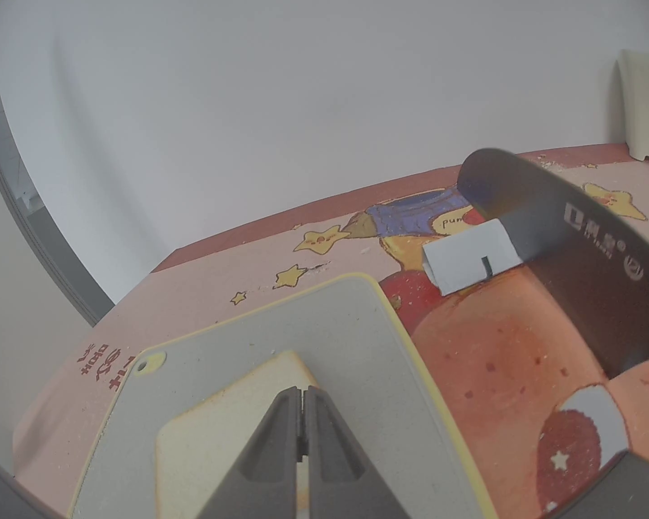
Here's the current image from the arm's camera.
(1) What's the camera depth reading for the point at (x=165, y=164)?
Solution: Approximately 444 millimeters
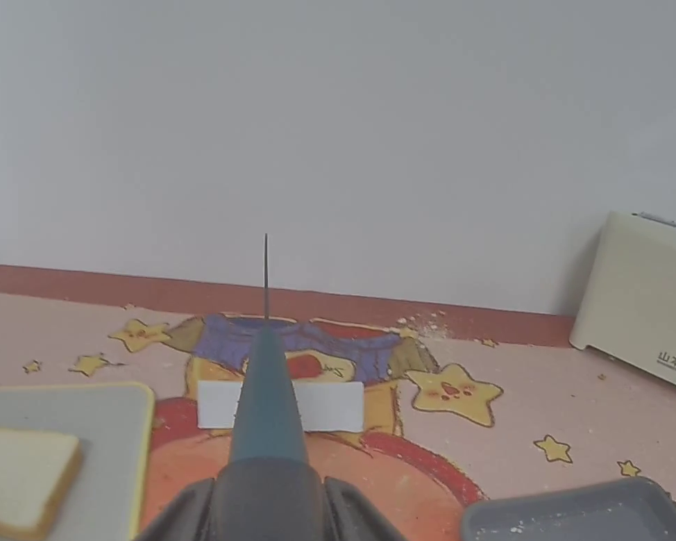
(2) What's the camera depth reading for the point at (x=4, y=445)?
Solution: Approximately 157 millimeters
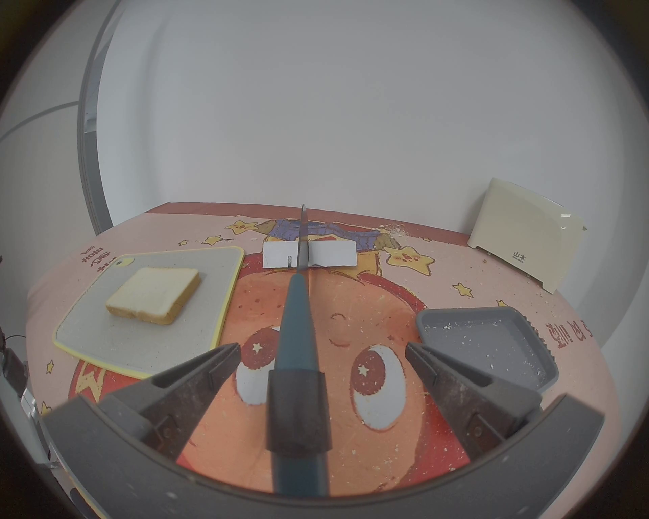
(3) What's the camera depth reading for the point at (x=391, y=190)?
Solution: Approximately 388 millimeters
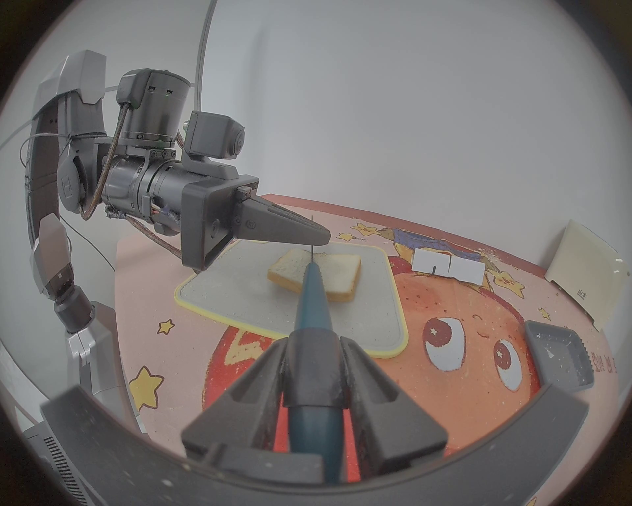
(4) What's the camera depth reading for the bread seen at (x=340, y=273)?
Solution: Approximately 200 millimeters
